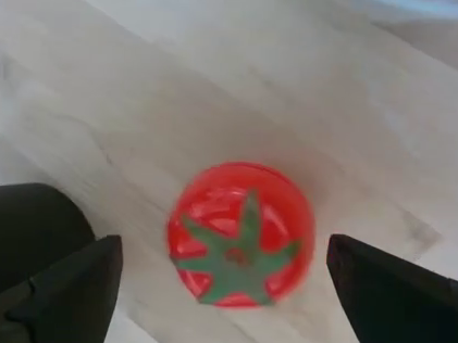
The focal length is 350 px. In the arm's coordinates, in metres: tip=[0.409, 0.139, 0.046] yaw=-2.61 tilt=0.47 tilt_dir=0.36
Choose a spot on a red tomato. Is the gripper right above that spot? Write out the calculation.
Red tomato: at (211, 200)
Going straight down, the gripper lands at: (237, 245)
Error right in the image ≈ -0.011 m
Error up in the image ≈ 0.012 m
Image right, in the arm's axes = (cos(yaw), sin(yaw)) = (cos(-2.61), sin(-2.61)) = (-0.862, -0.507)
Image up, in the arm's axes = (-sin(yaw), cos(yaw)) = (0.507, -0.862)
Move = error right · image right + error up · image up = -0.011 · (-0.862, -0.507) + 0.012 · (0.507, -0.862) = (0.016, -0.005) m
Target = tip + move = (0.409, 0.139) + (0.016, -0.005) = (0.425, 0.134) m
Length of the move = √(0.016² + (-0.005)²) = 0.017 m
Lined up (within 0.02 m)? 0.017 < 0.02, so yes
